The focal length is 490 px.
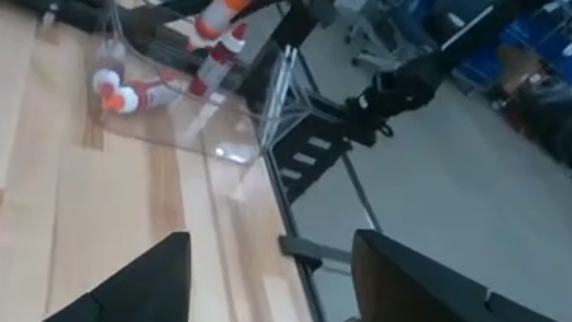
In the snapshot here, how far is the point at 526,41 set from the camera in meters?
5.646

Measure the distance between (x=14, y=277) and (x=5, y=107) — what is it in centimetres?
18.9

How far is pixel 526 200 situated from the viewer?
14.877ft

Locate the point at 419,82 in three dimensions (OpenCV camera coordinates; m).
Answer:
(0.220, -0.132, 0.847)

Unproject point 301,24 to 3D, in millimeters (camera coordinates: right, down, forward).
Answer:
(21, -196, 711)

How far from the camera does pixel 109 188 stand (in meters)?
0.465

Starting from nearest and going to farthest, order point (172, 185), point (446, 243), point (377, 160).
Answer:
point (172, 185) < point (446, 243) < point (377, 160)

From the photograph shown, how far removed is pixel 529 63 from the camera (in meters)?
5.712

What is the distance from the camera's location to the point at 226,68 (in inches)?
26.25

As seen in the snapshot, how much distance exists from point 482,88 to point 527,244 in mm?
2567

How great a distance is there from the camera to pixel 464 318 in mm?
69

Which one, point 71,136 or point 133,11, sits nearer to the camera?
point 71,136

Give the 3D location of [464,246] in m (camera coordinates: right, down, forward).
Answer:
(1.086, 0.525, 3.119)

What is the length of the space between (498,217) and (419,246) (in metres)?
1.377

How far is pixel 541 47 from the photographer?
565.4cm

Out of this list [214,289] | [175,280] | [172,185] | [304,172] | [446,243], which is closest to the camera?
[175,280]

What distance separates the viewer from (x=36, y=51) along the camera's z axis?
53.5 centimetres

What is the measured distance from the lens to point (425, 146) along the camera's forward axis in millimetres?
3957

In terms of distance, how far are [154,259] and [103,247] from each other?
14.23 inches

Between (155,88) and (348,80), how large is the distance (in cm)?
342.3

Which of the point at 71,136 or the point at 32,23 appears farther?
the point at 32,23

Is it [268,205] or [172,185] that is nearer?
[172,185]

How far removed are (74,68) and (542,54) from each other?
19.844ft
